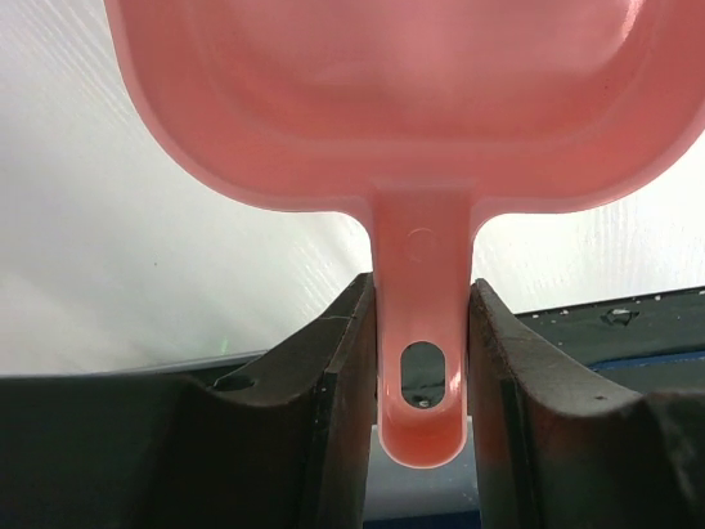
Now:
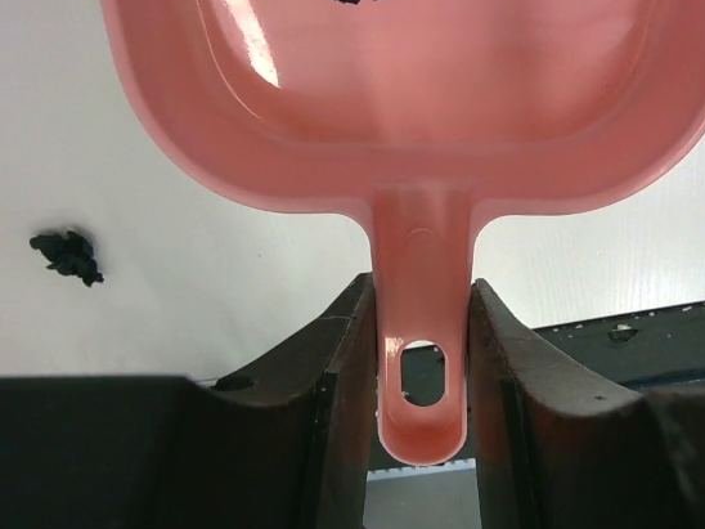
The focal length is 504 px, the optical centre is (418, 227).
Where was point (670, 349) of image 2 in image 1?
[680, 328]
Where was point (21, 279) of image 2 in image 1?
out of view
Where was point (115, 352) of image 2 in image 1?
[46, 348]
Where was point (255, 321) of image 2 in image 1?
[180, 319]
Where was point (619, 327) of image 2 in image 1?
[617, 311]
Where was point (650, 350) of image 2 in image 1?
[654, 330]
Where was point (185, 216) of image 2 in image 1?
[46, 231]
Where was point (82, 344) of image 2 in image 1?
[8, 344]
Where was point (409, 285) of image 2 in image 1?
moved
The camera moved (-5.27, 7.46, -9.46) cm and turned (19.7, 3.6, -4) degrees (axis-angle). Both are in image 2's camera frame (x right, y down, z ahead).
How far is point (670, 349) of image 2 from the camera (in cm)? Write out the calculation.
Match in image 1: (680, 328)
Lens distortion: small
With the camera's turn undone = (680, 328) rotated by (-19.7, -3.6, 4) degrees = (661, 544)
Shift in y = 544 - 349 = 195 px
Pixels from centre = 544 - 227 = 317 px
Depth = (focal length · move down - pixels from centre · move ahead) / shift = (504 · 7.46 - 317 · (-9.46)) / 195 = (3759.84 - (-2998.82)) / 195 = 6758.66 / 195 = 34.7 cm
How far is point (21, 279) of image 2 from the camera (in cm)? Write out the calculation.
Match in image 1: out of view, so can't triangulate
Depth by eye ≈ 33.8 cm
